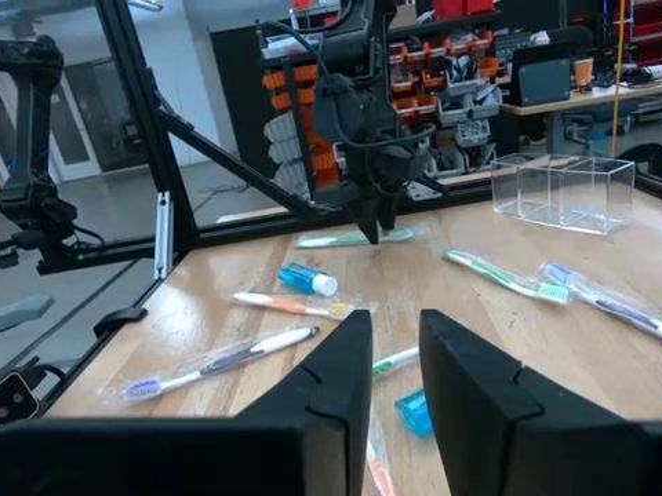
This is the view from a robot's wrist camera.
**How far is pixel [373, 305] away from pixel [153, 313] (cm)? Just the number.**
28.3

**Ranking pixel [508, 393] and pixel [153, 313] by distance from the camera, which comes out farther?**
pixel [153, 313]

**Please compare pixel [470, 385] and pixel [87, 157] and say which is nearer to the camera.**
pixel [470, 385]

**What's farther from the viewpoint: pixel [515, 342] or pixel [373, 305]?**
pixel [373, 305]

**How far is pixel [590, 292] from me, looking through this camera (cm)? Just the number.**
41.3

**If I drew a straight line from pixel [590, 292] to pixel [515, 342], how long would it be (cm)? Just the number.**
10.8

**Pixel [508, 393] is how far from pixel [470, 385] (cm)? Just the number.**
0.8

